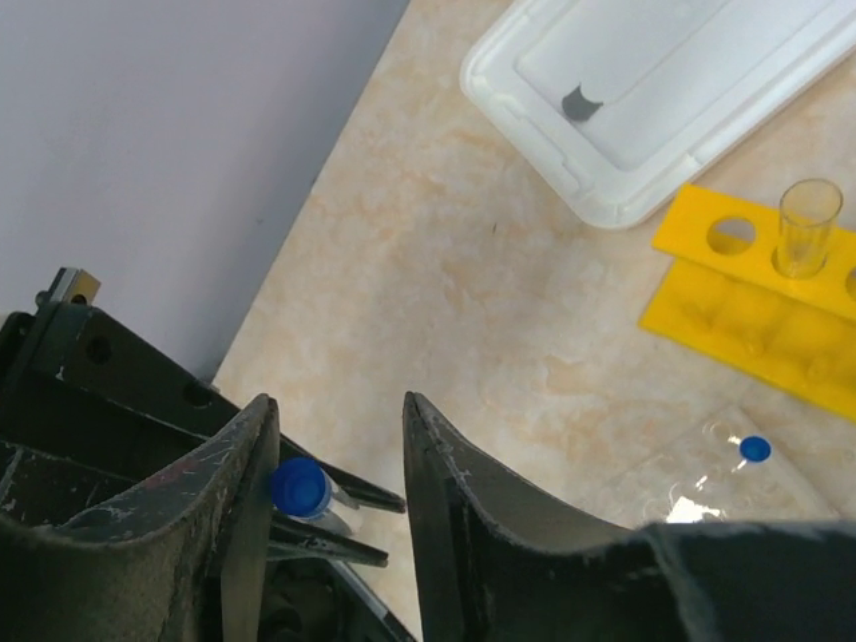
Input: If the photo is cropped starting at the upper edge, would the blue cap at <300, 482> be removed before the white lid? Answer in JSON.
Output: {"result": "no"}
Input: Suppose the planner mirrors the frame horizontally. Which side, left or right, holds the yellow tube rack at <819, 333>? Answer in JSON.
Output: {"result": "left"}
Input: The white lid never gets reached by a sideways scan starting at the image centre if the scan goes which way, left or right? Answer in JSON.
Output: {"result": "left"}
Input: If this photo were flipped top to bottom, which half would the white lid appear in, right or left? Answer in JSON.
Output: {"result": "right"}
